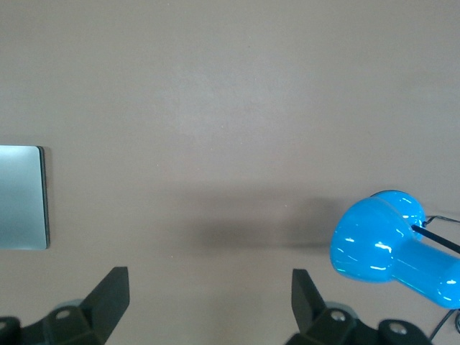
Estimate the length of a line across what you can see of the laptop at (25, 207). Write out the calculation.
Physical span ~ 21.2 cm
Edges: (25, 146), (25, 249)
Span in the image = 249 - 146 = 103 px
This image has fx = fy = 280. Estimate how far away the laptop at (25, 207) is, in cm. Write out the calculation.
Depth = focal length * physical span / span in the image = 280 * 21.2 / 103 = 57.6 cm
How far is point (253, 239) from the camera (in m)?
0.572
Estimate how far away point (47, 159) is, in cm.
55.0
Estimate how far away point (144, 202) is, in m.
0.561
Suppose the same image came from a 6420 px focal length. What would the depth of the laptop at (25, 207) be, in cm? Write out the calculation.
Depth = focal length * physical span / span in the image = 6420 * 21.2 / 103 = 1321.4 cm
